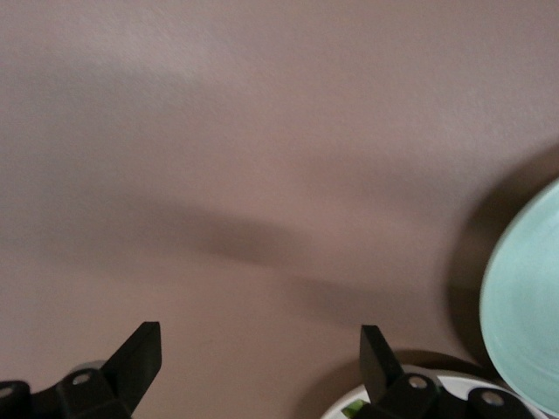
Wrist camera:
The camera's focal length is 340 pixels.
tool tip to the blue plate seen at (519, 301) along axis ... 6.2 cm
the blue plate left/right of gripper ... right
